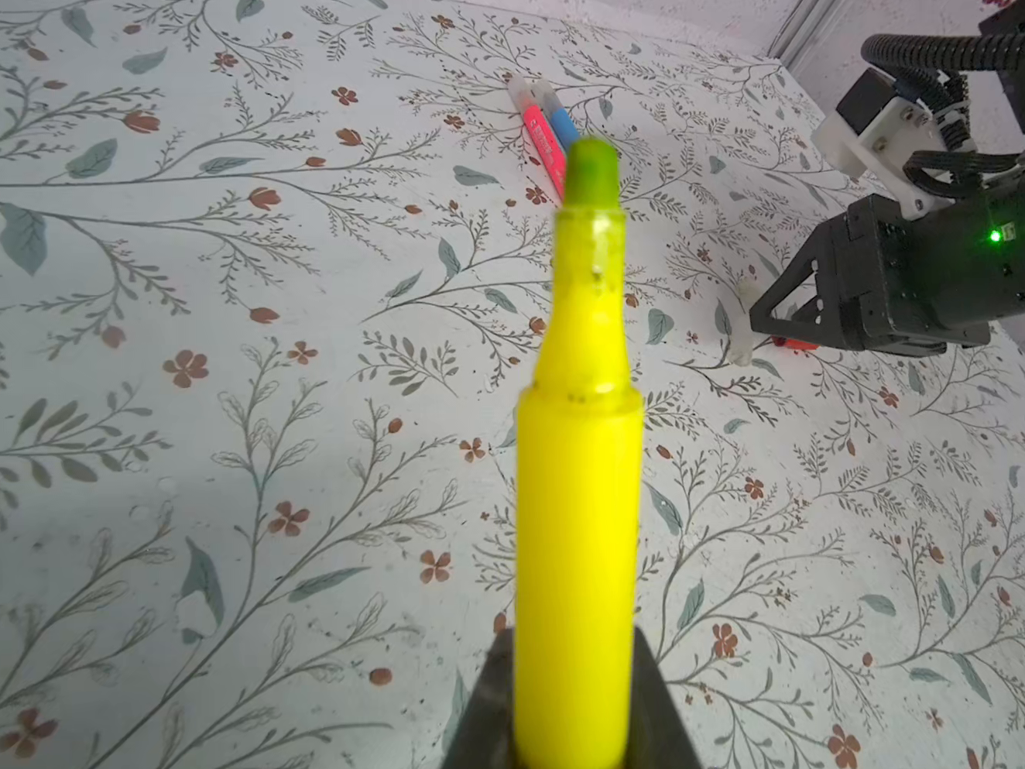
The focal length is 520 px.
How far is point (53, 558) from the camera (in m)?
0.18
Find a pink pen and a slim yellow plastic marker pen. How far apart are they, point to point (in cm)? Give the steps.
Pink pen: at (521, 94), depth ≈ 41.8 cm
Slim yellow plastic marker pen: at (578, 403), depth ≈ 5.7 cm
Difference in the image plane ≈ 20.7 cm
Depth difference = 41.8 - 5.7 = 36.1 cm
Distance = sqrt(difference in the image plane^2 + depth difference^2) = sqrt(20.7^2 + 36.1^2) = 41.6 cm
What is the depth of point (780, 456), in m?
0.34
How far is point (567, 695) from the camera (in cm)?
6.1
